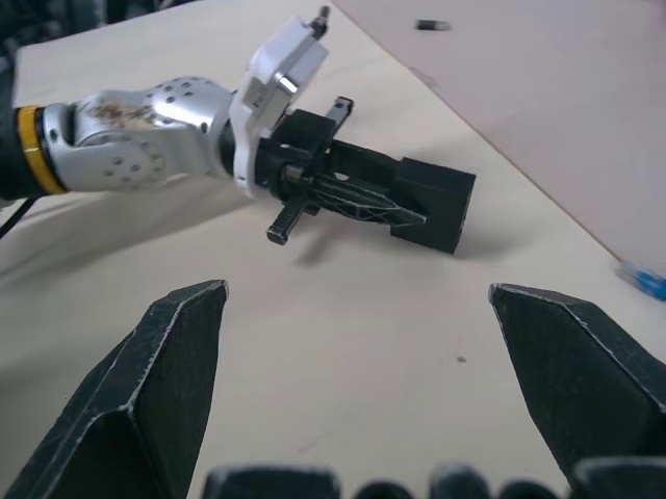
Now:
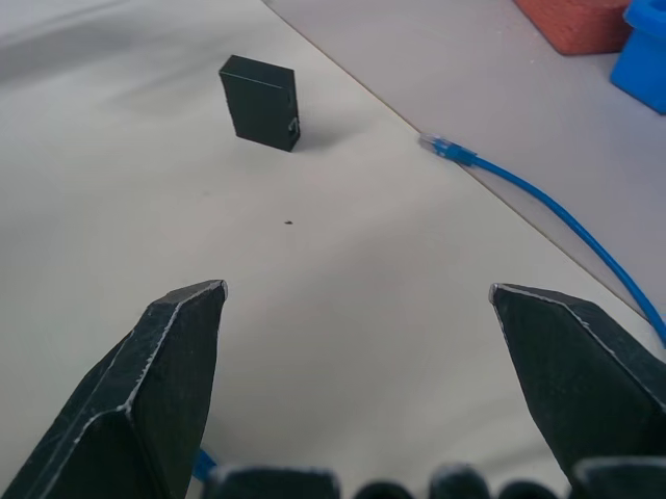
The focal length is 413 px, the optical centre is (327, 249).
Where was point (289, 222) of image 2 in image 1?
[453, 346]
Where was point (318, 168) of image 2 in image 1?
[485, 282]
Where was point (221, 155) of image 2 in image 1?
[378, 253]
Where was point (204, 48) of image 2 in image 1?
[361, 126]
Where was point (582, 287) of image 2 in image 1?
out of view
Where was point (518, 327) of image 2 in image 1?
on the gripper
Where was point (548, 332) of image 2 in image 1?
on the gripper
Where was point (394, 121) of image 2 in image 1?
[573, 229]
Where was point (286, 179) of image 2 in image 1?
[449, 291]
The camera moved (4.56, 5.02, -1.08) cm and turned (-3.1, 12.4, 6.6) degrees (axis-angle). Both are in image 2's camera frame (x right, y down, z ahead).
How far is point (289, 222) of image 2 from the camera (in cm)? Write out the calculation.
In image 1: (453, 346)
Lens distortion: small
Corrected for the turn = (453, 346) rotated by (3.1, -12.4, -6.6) degrees = (368, 310)
Parallax in y = 310 - 222 = 88 px
Pixels from centre = 310 - 249 = 61 px
Depth = (focal length × move down - pixels from centre × move ahead) / parallax = (413 × 5.02 - 61 × (-1.08)) / 88 = (2073.26 - (-65.88)) / 88 = 2139.14 / 88 = 24.3 cm
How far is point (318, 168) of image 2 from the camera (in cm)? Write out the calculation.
In image 1: (485, 282)
Lens distortion: small
Corrected for the turn = (485, 282) rotated by (3.1, -12.4, -6.6) degrees = (390, 246)
Parallax in y = 246 - 168 = 78 px
Pixels from centre = 246 - 249 = -3 px
Depth = (focal length × move down - pixels from centre × move ahead) / parallax = (413 × 5.02 - (-3) × (-1.08)) / 78 = (2073.26 - 3.24) / 78 = 2070.02 / 78 = 26.5 cm
